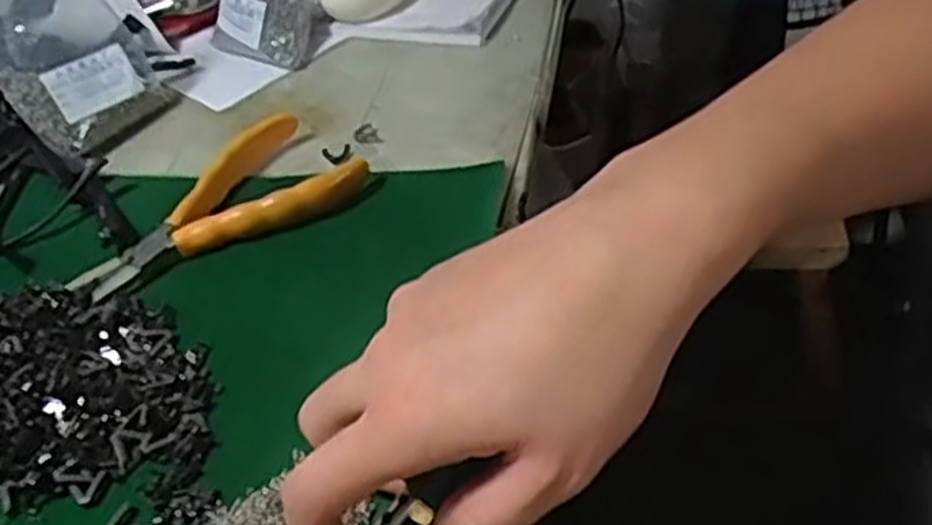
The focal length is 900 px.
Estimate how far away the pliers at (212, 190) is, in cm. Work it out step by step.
Opposite edges: (64, 287), (362, 159)
Real span across the view ≈ 15.8 cm
Span in the image = √((362 - 64)² + (287 - 159)²) = 324 px
Distance = focal length × real span / span in the image = 900 × 15.8 / 324 = 43.9 cm
